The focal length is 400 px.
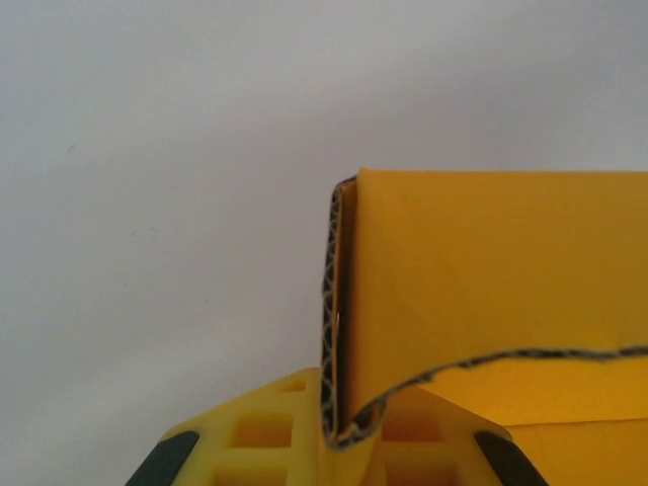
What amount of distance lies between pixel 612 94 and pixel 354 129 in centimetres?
16.8

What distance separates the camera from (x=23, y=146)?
223 mm

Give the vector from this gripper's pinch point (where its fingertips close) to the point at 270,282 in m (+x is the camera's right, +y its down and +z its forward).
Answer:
(-0.029, -0.013, 0.120)

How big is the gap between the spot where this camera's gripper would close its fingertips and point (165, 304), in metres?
0.142

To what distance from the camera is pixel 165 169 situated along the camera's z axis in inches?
8.84

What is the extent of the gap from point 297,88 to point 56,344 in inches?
7.61

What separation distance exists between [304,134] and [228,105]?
49mm

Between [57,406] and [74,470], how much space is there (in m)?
0.031

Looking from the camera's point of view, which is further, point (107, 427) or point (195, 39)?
point (195, 39)

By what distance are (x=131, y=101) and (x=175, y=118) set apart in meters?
0.029

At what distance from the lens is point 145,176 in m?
0.223

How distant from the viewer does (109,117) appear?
230mm

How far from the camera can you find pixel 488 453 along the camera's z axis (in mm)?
57

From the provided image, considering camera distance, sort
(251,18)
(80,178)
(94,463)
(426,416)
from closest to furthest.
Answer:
(426,416)
(94,463)
(80,178)
(251,18)

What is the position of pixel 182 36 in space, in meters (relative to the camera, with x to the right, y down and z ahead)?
(-0.086, -0.128, 0.245)

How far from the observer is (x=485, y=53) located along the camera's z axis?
0.832ft

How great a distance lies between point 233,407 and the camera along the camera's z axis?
7.3cm

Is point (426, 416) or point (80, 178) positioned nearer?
point (426, 416)

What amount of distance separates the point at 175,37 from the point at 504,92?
20.8cm

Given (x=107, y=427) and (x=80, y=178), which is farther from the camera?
(x=80, y=178)

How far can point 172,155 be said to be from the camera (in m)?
0.227

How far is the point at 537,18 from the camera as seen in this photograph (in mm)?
262

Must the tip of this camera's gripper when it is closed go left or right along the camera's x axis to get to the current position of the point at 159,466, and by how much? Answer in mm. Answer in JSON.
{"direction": "left", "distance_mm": 25}

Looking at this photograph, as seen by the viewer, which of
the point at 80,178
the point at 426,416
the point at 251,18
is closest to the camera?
the point at 426,416

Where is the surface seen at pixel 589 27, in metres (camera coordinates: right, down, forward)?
(0.179, -0.143, 0.262)

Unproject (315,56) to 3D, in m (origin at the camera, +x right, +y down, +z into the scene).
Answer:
(-0.003, -0.117, 0.247)

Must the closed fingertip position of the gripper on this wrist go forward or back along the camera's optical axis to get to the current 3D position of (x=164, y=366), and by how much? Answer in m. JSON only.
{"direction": "forward", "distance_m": 0.107}
